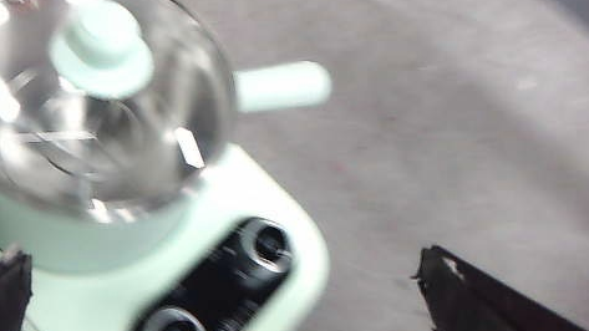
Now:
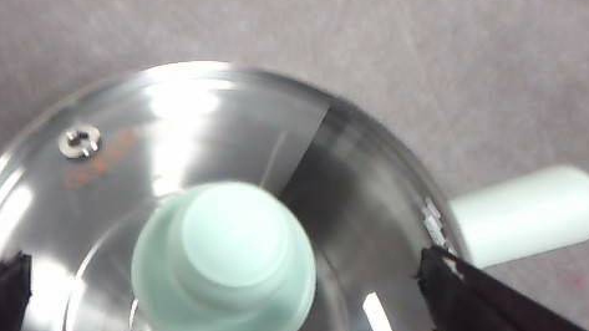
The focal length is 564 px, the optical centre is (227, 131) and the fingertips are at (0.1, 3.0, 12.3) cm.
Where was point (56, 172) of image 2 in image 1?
[3, 7]
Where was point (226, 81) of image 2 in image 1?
out of view
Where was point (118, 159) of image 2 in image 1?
[40, 8]
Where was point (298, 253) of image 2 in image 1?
[140, 41]
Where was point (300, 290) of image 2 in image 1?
[142, 61]
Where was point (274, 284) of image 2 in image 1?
[127, 48]
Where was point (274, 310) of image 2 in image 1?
[127, 65]
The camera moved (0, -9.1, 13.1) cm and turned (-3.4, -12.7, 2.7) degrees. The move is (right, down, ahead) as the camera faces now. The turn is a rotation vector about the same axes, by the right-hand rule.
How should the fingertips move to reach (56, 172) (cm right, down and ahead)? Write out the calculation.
Same point in image 1: (3, 7)
Lens distortion: small
Without the rotation = (3, 7) rotated by (3.4, 12.7, -2.7) degrees = (130, -13)
Disparity in y = -13 − 172 = -185 px
Pixels from centre = -13 − 131 = -144 px
Depth = (focal length × move down − pixels from centre × move ahead) ÷ disparity = (564 × (-9.1) − (-144) × 13.1) ÷ (-185) = (-5132.4 − (-1886.4)) ÷ (-185) = -3246 ÷ (-185) = 17.5 cm
Right of the camera = (x − centre x) × depth ÷ focal length = (56 − 227) × 17.5 ÷ 564 = -5.3 cm
Down from the camera = (y − centre y) × depth ÷ focal length = (172 − 131) × 17.5 ÷ 564 = 1.3 cm
Offset = (right, down, depth) − fingertips = (-5.3, 1.3, 17.5) − (0.1, 3.0, 12.3) = (-5.4, -1.7, 5.2) cm
Between the fingers? no
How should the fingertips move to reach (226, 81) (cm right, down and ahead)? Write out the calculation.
Same point in image 1: out of view, so can't triangulate
Estimated depth ≈ 20.5 cm
Right of the camera = (x − centre x) × depth ÷ focal length = (226 − 227) × 20.5 ÷ 564 = 0.0 cm
Down from the camera = (y − centre y) × depth ÷ focal length = (81 − 131) × 20.5 ÷ 564 = -1.8 cm
Offset = (right, down, depth) − fingertips = (0.0, -1.8, 20.5) − (0.1, 3.0, 12.3) = (-0.1, -4.8, 8.2) cm
Between the fingers? no
